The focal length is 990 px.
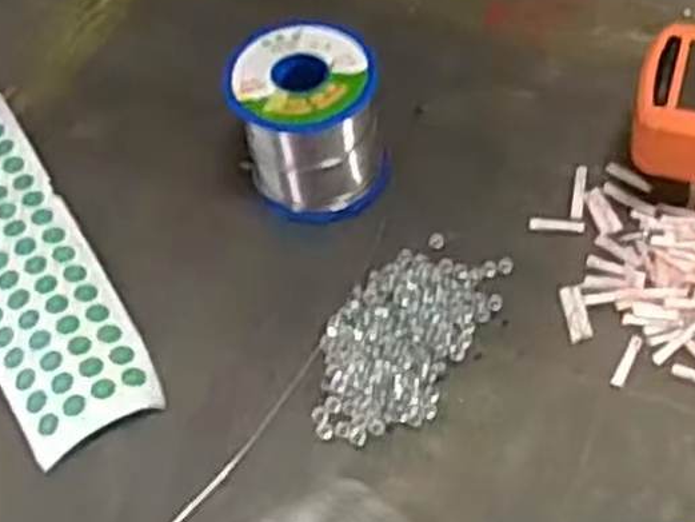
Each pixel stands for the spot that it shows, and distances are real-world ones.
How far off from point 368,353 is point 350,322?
1.8 cm

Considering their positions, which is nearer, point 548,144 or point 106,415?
point 106,415

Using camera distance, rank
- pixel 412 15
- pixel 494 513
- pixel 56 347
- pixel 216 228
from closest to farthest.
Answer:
1. pixel 494 513
2. pixel 56 347
3. pixel 216 228
4. pixel 412 15

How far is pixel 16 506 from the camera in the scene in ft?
1.348

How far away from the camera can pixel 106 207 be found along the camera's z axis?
500 mm

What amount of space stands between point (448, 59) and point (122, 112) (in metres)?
0.171

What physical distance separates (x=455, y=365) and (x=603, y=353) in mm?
65

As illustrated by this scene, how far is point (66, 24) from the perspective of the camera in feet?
1.939

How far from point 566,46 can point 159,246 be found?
23.9 cm

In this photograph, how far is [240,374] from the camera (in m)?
0.436

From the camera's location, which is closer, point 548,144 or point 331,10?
point 548,144

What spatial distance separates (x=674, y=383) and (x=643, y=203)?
0.096 metres

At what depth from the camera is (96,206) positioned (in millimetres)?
499

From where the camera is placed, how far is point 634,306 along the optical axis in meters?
0.427

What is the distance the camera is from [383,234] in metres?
0.478

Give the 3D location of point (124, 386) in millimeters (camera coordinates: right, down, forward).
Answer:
(-92, 53, 431)

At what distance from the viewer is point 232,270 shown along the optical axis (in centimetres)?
47.4

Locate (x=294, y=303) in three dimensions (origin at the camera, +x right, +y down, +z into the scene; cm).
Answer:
(-2.3, 2.0, 45.7)

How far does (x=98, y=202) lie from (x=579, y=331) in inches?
9.35

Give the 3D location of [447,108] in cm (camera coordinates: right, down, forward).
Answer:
(5.3, -7.8, 52.2)

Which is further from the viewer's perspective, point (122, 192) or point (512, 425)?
point (122, 192)

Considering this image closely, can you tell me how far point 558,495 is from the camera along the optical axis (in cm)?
39.0

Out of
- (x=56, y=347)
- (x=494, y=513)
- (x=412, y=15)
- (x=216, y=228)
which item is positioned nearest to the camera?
(x=494, y=513)
